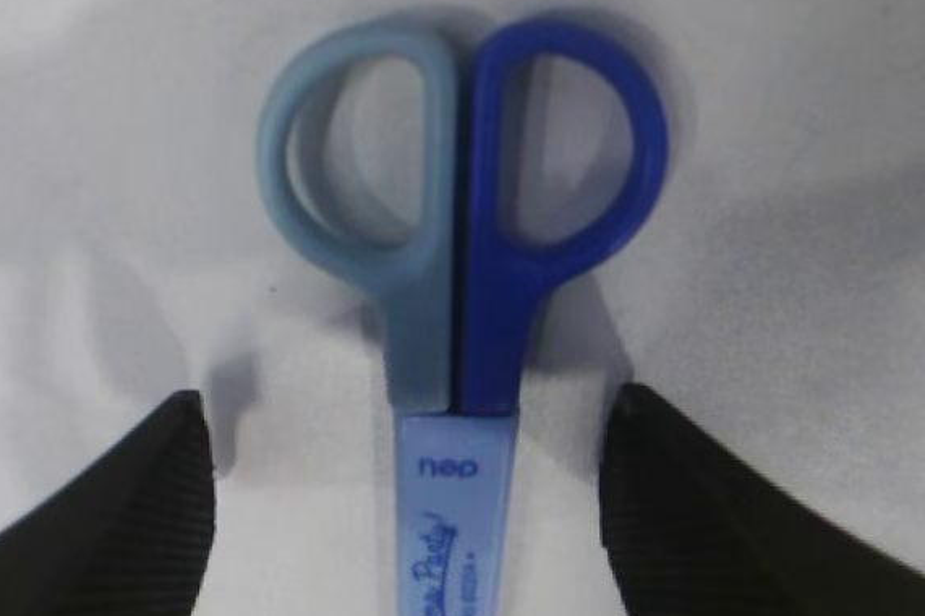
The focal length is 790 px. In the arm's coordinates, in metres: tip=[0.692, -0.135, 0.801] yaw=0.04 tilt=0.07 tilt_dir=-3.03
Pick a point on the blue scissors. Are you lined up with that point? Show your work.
Blue scissors: at (456, 325)
Going straight down, the gripper lands at: (402, 409)
Gap right in the image ≈ 0.008 m
Gap up in the image ≈ 0.017 m
Image right, in the arm's axes = (cos(yaw), sin(yaw)) = (cos(0.04), sin(0.04)) = (0.999, 0.040)
Image up, in the arm's axes = (-sin(yaw), cos(yaw)) = (-0.040, 0.999)
Move = gap right · image right + gap up · image up = 0.008 · (0.999, 0.040) + 0.017 · (-0.040, 0.999) = (0.007, 0.017) m
New position = tip + move = (0.692, -0.135) + (0.007, 0.017) = (0.699, -0.118) m
Length of the move = √(0.007² + 0.017²) = 0.018 m
Lined up (within 0.02 m)? 0.018 < 0.02, so yes
